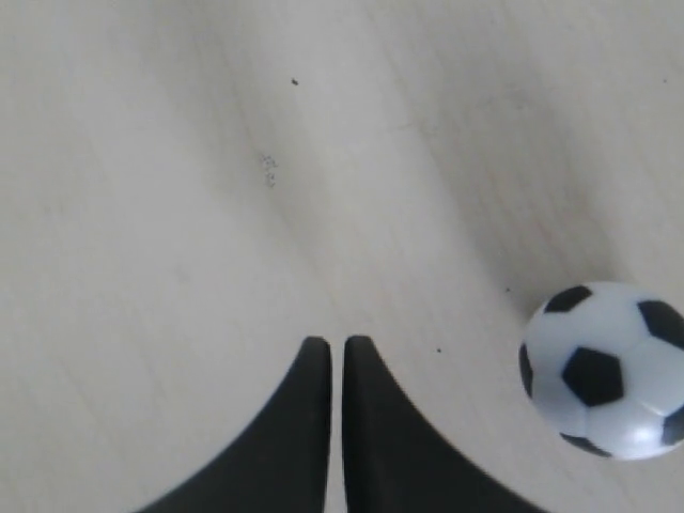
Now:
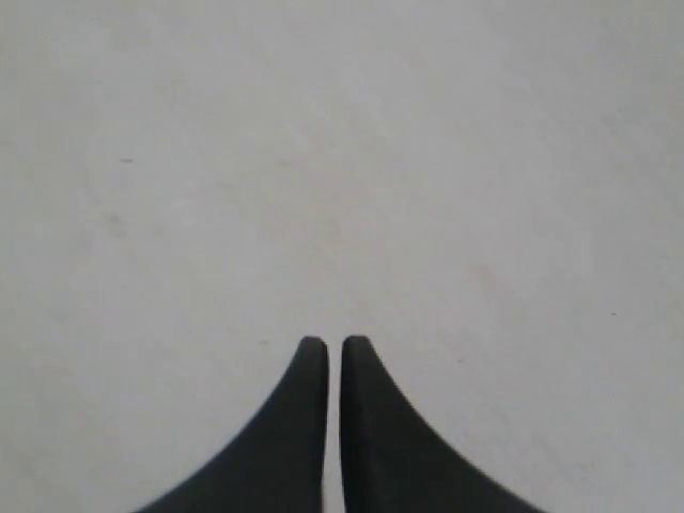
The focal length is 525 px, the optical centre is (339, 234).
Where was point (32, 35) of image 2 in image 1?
out of view
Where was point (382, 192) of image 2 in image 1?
[661, 151]
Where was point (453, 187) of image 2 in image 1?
out of view
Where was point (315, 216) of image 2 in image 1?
[544, 180]
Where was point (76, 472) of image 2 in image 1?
[190, 469]
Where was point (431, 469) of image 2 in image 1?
on the gripper
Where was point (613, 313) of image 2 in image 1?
out of view
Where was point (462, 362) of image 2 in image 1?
out of view
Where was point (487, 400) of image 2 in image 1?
out of view
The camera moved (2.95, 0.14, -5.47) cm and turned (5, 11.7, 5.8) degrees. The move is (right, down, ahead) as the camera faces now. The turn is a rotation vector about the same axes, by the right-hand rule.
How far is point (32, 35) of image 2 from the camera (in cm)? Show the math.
In image 1: out of view, so can't triangulate
Depth by eye ≈ 18.6 cm
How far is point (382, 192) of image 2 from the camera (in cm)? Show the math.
In image 1: (661, 151)
Lens distortion: small
Corrected for the turn = (661, 151) rotated by (-5, -11.7, -5.8) degrees = (519, 179)
Shift in x = 519 - 382 = 137 px
Pixels from centre = 519 - 339 = 180 px
Depth = (focal length × move right - pixels from centre × move ahead) / shift = (525 × 2.95 - 180 × (-5.47)) / 137 = (1548.75 - (-984.6)) / 137 = 2533.35 / 137 = 18.5 cm
